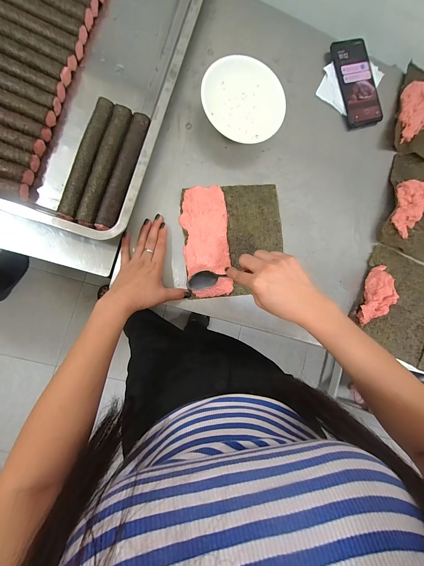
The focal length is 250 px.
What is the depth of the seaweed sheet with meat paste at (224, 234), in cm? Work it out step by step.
Edge pixels: (231, 185), (231, 295)
Physical span across the view: about 19.8 cm
Span in the image = 295 - 185 = 110 px
Distance = focal length * physical span / span in the image = 250 * 19.8 / 110 = 45.0 cm
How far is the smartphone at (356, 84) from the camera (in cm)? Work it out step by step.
Edge pixels: (345, 40), (366, 126)
Physical span across the view: about 18.0 cm
Span in the image = sqrt((366 - 345)^2 + (126 - 40)^2) = 89 px
Distance = focal length * physical span / span in the image = 250 * 18.0 / 89 = 50.6 cm
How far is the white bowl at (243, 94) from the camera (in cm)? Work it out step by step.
Edge pixels: (243, 55), (243, 144)
Physical span across the view: about 16.0 cm
Span in the image = 144 - 55 = 89 px
Distance = focal length * physical span / span in the image = 250 * 16.0 / 89 = 44.9 cm
